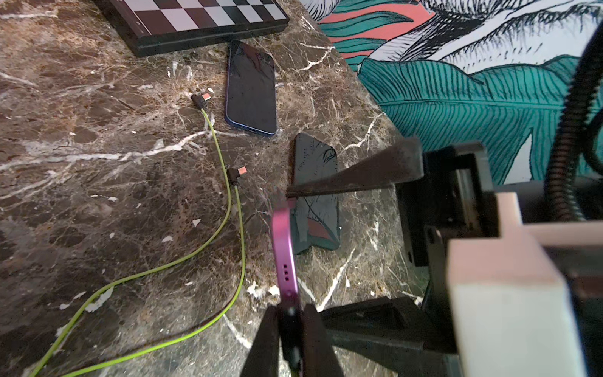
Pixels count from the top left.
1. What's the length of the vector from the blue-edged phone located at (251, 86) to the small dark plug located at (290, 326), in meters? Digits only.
0.316
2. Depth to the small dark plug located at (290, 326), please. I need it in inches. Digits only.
3.5
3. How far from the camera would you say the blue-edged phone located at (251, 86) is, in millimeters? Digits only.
343
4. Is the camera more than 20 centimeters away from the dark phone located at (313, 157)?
yes
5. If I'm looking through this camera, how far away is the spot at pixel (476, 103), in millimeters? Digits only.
514
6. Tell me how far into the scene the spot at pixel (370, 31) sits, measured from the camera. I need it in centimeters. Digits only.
57.1
